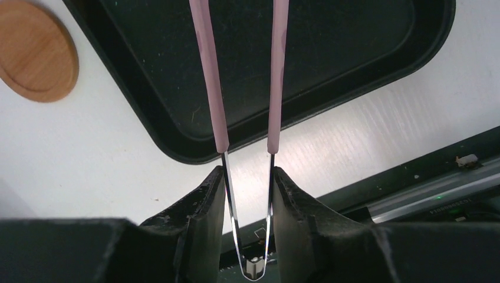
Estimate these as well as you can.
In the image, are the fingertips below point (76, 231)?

no

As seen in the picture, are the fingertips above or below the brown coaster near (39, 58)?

below

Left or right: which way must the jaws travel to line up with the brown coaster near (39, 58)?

left

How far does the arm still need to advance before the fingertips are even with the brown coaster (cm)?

12.4

